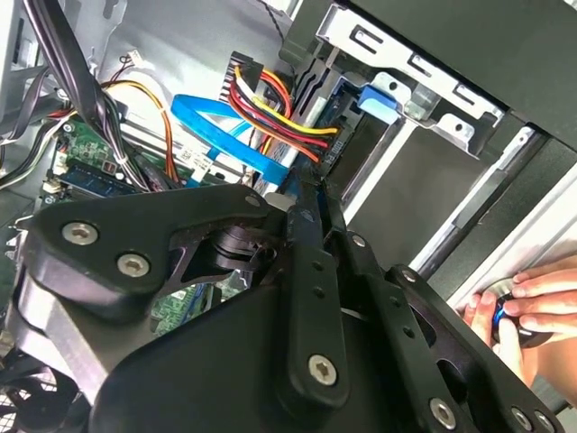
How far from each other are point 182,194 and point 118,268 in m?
0.034

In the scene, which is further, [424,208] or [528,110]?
[424,208]

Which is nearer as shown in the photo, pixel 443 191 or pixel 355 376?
pixel 355 376

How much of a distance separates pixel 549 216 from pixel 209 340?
419mm

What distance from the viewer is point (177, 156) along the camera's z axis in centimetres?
25.6

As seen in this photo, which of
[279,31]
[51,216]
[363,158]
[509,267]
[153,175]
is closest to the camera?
[51,216]

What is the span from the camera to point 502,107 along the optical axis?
0.141m

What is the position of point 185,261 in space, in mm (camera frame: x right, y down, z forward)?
(-28, 13, 98)

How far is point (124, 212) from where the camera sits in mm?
80

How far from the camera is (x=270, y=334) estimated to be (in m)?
0.074

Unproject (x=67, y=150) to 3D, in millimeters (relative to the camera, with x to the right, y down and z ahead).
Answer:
(-181, -53, 292)

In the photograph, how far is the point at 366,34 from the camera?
12.6 centimetres

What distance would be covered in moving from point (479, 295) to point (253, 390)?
423 mm

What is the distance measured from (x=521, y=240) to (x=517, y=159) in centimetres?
28.2

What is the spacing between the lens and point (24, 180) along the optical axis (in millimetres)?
311

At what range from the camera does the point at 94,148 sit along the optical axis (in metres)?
0.293

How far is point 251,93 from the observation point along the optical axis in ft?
0.506

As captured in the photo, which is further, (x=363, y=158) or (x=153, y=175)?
(x=153, y=175)

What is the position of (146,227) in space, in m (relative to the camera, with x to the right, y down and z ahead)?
(-0.031, 0.003, 0.079)

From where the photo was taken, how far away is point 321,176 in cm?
16.0

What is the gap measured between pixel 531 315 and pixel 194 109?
0.383m

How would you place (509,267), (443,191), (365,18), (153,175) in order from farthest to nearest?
1. (509,267)
2. (153,175)
3. (443,191)
4. (365,18)

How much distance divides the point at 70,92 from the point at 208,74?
129 mm
